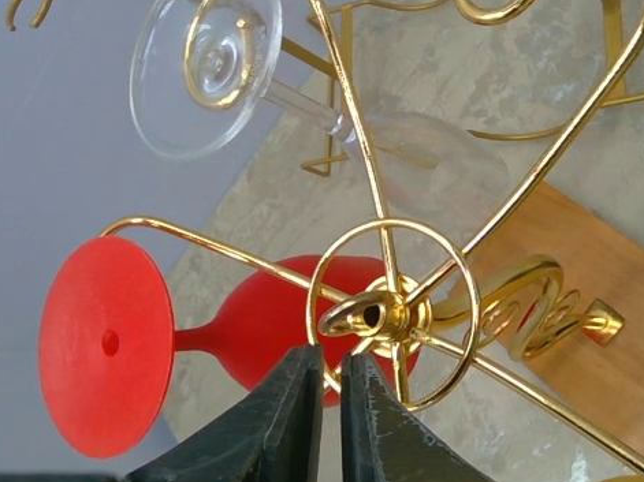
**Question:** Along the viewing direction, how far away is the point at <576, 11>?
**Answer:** approx. 46.8 cm

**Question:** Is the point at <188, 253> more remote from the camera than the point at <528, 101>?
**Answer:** yes

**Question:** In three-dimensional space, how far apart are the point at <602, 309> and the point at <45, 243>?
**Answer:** approx. 51.0 cm

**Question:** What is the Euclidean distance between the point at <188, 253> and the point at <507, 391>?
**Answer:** approx. 40.6 cm

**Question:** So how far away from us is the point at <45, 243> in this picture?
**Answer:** approx. 59.5 cm

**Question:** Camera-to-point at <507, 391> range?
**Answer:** approx. 45.6 cm

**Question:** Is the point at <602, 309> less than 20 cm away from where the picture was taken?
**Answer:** no

